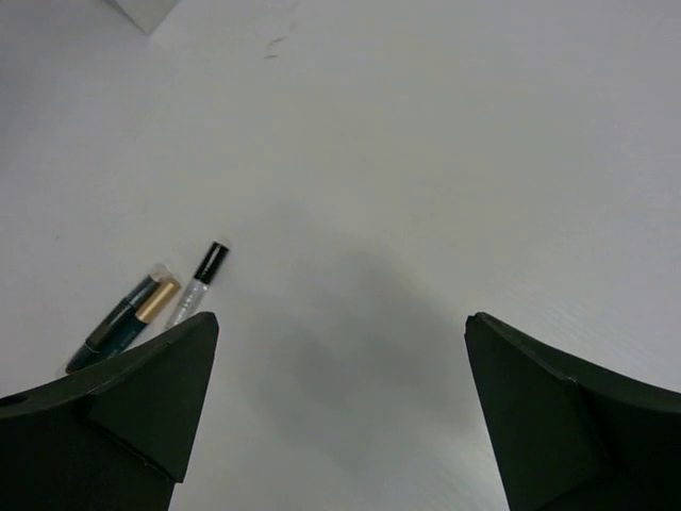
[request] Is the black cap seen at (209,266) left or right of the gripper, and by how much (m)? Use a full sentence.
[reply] Taken left-right from the claw, the black cap seen at (209,266) is located 0.107 m left.
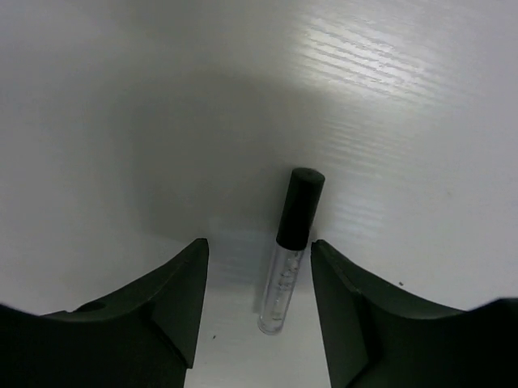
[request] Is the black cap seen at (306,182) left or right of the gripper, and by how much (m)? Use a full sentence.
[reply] Taken left-right from the claw, the black cap seen at (306,182) is located 0.019 m right.
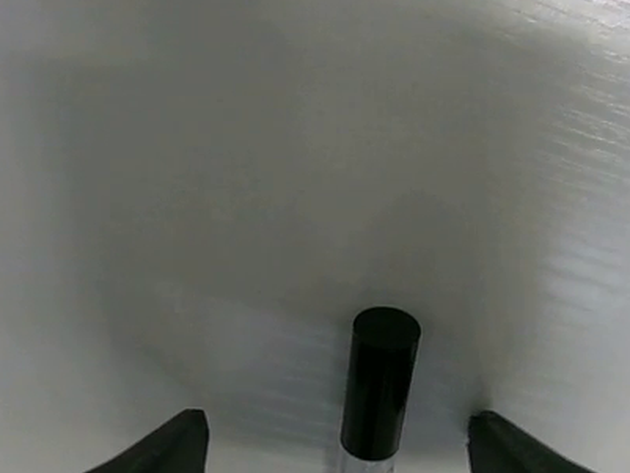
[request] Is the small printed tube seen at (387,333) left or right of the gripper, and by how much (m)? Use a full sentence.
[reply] Taken left-right from the claw, the small printed tube seen at (387,333) is located 0.011 m right.
